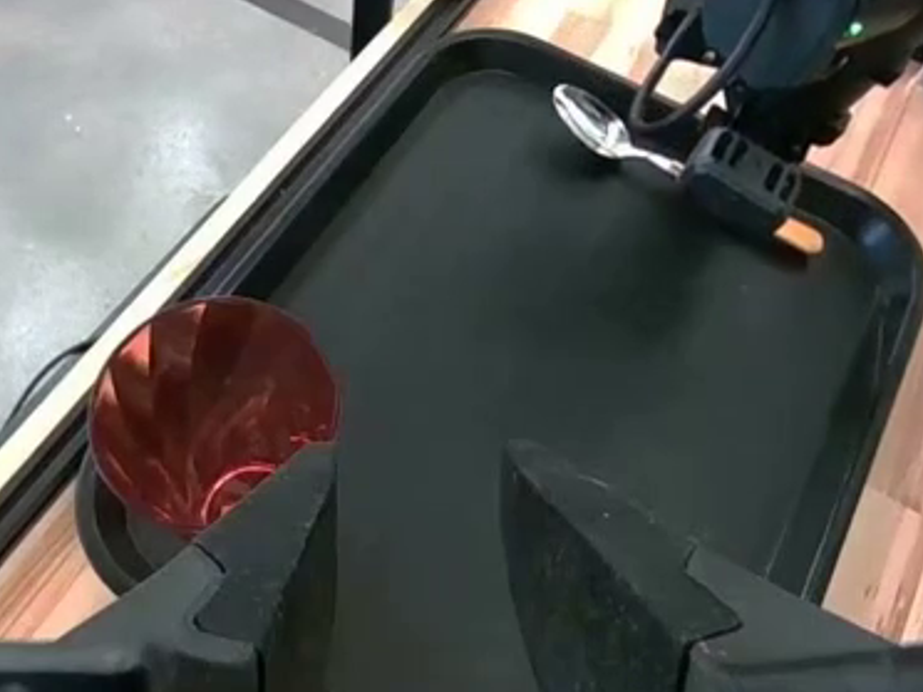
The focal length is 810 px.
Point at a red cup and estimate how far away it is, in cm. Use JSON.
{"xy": [214, 398], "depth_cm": 34.4}
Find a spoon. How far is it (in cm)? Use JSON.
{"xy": [589, 120], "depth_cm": 53.9}
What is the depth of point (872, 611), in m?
0.41
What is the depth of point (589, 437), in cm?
45.2
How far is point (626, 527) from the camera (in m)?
0.08
